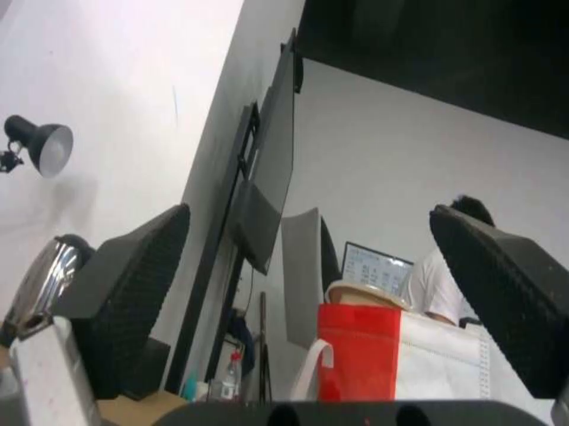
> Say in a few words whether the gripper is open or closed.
The gripper is open.
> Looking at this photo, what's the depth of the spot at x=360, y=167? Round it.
319 centimetres
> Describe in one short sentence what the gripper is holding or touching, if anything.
The gripper doesn't appear to be holding anything.
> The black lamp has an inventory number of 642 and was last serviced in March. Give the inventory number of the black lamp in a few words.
Inventory number 642
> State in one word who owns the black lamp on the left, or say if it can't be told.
Unknown
